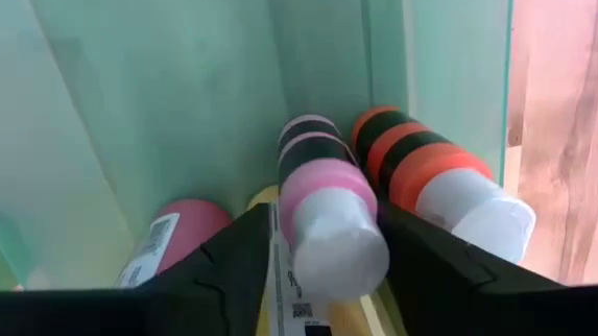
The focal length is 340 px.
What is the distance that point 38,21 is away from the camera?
15.1 cm

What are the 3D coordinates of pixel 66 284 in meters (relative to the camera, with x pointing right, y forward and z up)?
(-0.141, 0.205, -0.071)

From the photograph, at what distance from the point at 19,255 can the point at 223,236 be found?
0.173 meters

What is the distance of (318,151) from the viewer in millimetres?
116

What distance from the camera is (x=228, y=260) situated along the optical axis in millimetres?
68

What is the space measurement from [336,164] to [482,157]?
0.440 feet

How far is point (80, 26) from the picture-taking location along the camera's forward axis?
0.153 metres

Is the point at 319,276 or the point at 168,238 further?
the point at 168,238

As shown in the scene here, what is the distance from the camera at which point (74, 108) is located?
0.166 meters

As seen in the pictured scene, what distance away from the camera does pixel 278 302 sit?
4.02 inches

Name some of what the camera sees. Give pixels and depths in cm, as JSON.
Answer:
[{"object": "orange bottle", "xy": [436, 181], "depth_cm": 10.8}]

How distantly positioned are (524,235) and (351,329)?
55mm

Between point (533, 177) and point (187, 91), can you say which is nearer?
point (187, 91)

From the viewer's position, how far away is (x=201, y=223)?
0.167 meters

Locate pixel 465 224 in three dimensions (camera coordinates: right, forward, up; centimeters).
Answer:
(4.5, 9.2, -1.5)

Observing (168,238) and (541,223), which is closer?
(168,238)

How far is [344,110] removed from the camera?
17.9 centimetres

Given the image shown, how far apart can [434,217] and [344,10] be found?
0.110 metres
